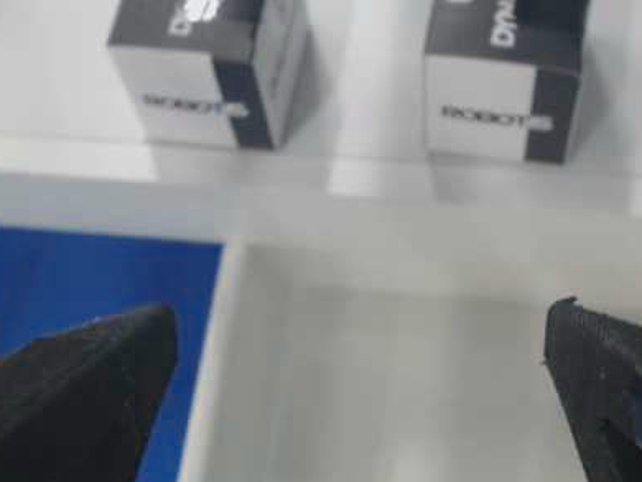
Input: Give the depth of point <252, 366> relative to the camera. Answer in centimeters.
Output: 41cm
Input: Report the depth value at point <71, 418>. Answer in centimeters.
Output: 11cm
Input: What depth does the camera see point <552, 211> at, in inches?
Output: 14in
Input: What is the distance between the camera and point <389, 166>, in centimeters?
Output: 37cm
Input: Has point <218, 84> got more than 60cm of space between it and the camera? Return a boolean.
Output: false
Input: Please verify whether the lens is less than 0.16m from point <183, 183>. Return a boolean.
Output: false
